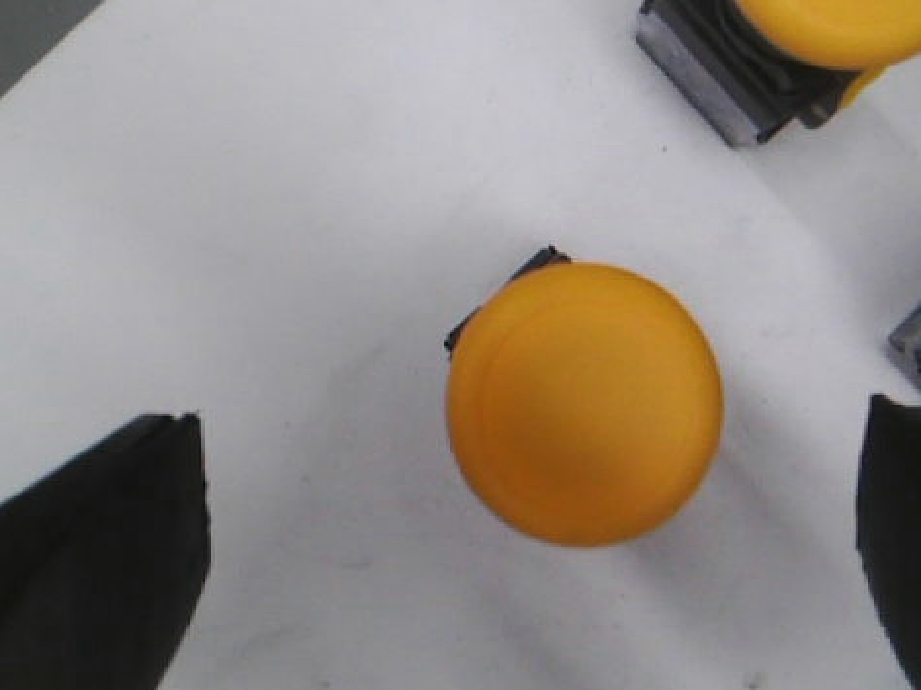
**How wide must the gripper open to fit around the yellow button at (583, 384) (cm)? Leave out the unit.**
3.8

